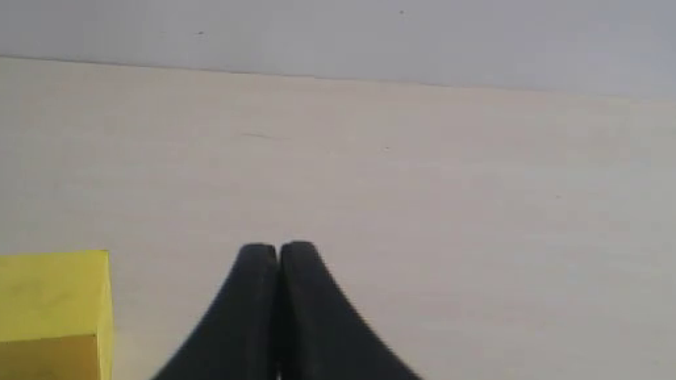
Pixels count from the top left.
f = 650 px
How far should you strafe to line up with the yellow cube at (37, 341)? 3.9 inches left.
Camera distance of the yellow cube at (37, 341)? Its depth is about 10.9 inches.
Quick one: in the hand's frame, is the yellow cube at (37, 341) up or down from the tool line, and how far? Moving 4.5 inches down aligns it.
